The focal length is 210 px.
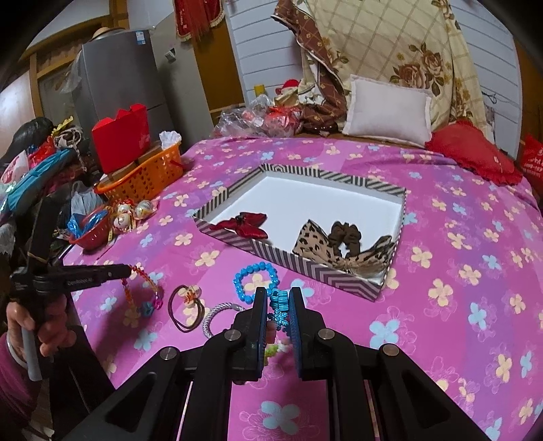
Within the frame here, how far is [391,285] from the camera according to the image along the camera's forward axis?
0.765 feet

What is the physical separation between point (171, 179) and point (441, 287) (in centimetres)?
75.4

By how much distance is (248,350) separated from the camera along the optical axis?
0.069 meters

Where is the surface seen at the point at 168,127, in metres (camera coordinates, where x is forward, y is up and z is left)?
(1.218, 0.826, 0.760)

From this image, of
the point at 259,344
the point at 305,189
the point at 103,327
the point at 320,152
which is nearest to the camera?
the point at 259,344

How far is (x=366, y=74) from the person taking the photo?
71.9 centimetres

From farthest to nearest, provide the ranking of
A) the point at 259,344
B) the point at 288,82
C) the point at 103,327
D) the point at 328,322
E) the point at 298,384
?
the point at 288,82 → the point at 103,327 → the point at 328,322 → the point at 298,384 → the point at 259,344

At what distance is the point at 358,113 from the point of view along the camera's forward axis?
76.5 cm

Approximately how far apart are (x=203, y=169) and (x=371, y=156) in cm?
52.6

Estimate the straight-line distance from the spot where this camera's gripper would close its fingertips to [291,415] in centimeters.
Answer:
13.1

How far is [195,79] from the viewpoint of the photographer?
3.821 ft

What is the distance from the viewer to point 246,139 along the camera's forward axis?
2.793ft

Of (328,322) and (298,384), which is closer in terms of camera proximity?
(298,384)

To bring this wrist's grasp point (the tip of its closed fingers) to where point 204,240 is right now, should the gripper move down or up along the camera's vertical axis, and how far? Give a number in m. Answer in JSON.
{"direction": "up", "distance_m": 0.037}

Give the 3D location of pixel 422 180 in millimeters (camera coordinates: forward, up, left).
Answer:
(401, 147, -362)

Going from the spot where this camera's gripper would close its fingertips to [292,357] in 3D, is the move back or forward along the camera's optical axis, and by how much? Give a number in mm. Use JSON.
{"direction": "forward", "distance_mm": 65}

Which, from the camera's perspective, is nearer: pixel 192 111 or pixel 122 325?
pixel 122 325

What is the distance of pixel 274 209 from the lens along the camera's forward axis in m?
0.393

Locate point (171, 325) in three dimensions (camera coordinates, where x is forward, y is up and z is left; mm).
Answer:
(243, -114, 137)

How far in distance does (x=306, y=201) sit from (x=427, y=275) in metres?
0.255

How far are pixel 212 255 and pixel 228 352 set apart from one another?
0.279 m

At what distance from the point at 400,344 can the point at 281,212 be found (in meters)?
0.291

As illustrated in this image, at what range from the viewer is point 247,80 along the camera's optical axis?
3.457 ft

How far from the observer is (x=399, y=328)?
18.9 centimetres

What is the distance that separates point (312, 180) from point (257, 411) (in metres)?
0.419

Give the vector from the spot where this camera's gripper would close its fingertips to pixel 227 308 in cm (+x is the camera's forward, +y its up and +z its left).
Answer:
(12.3, -4.9, 5.9)

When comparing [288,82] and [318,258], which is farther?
[288,82]
